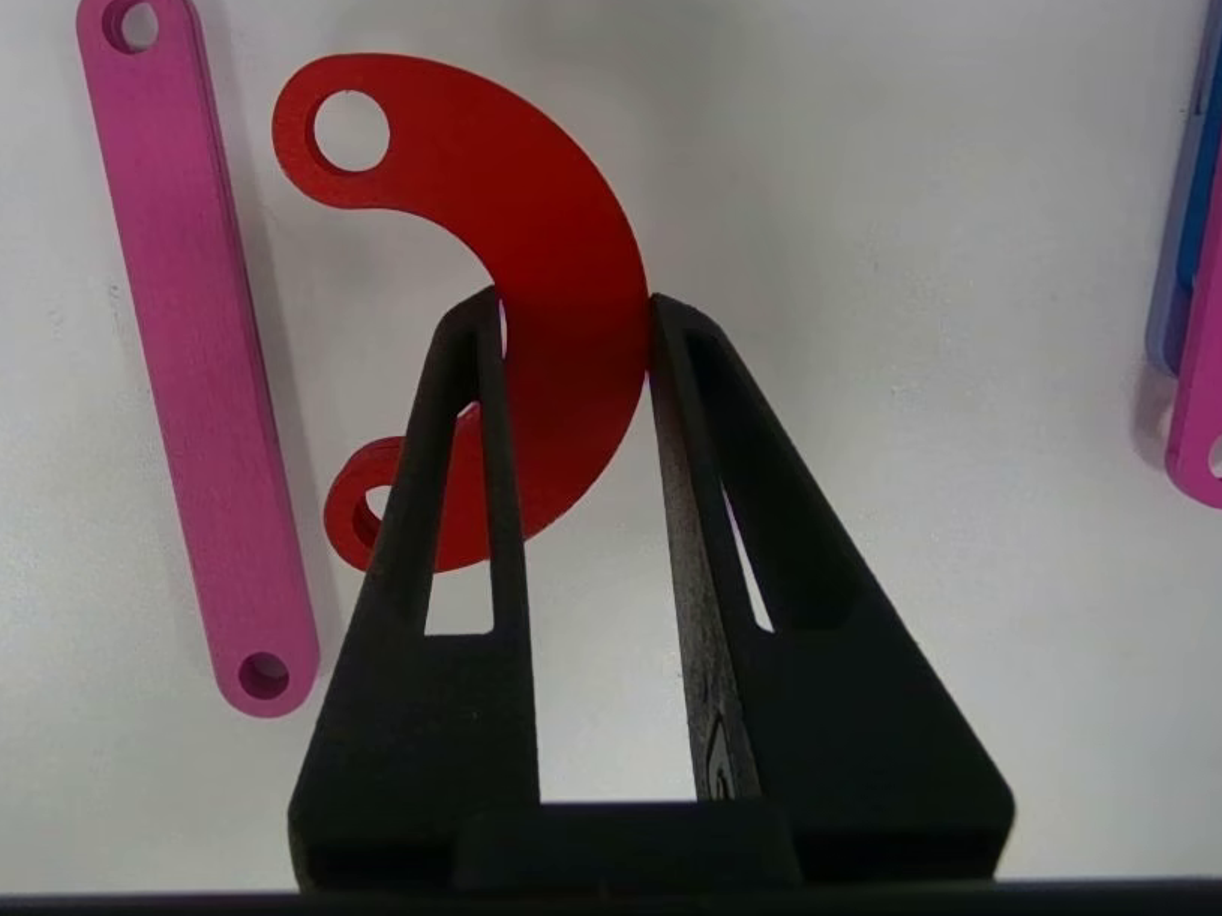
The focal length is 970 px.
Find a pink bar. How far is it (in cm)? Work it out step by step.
Position in the image: (198, 345)
Endpoints: (142, 354), (257, 332)
Size in pixels = √((257 − 142)² + (354 − 332)²) = 117 px
Actual size ≈ 2.0 cm
Depth = focal length × actual size ÷ size in pixels = 970 × 2.0 ÷ 117 = 16.6 cm
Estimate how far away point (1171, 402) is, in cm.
16.9
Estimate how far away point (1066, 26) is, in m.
0.159
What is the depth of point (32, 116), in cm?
16.5
